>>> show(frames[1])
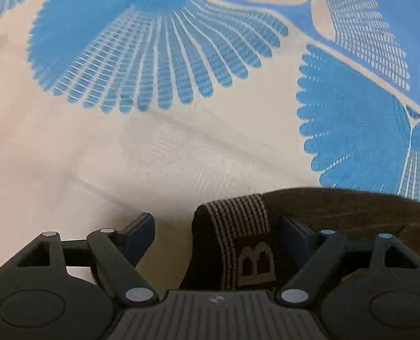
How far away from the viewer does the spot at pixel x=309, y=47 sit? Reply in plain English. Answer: It's about 22 centimetres away.
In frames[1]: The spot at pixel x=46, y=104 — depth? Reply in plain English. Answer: Close to 19 centimetres.
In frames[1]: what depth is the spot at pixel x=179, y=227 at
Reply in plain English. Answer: It's about 18 centimetres away.
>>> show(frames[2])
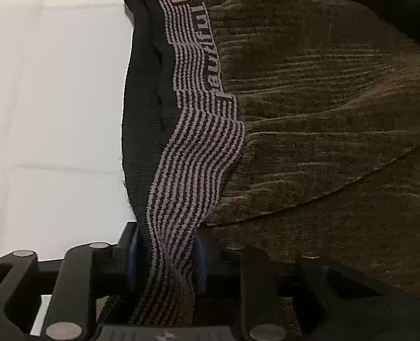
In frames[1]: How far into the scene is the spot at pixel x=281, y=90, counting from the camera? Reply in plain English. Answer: Roughly 20 centimetres from the viewpoint.
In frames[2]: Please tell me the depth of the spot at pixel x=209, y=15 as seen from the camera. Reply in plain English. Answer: Around 22 centimetres.
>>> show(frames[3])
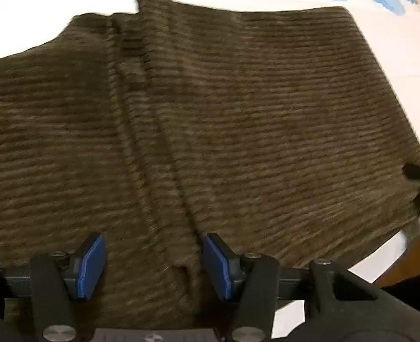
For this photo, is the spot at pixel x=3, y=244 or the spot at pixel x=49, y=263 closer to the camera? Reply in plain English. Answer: The spot at pixel x=49, y=263 sits closer.
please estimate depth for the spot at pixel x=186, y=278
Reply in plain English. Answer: I'd estimate 19 centimetres.
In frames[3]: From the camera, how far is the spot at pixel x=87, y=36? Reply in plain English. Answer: 23 centimetres, roughly.
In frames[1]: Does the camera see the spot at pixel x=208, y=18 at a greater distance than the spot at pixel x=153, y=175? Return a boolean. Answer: True
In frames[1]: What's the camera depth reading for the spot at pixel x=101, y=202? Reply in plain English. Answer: Depth: 18 centimetres.
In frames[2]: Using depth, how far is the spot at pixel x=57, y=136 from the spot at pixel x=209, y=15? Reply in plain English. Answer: Around 14 centimetres.
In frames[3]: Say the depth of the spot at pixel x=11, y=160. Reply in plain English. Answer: It's about 17 centimetres away.
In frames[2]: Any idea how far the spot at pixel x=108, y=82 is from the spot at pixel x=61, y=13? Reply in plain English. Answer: I'd say 9 centimetres.
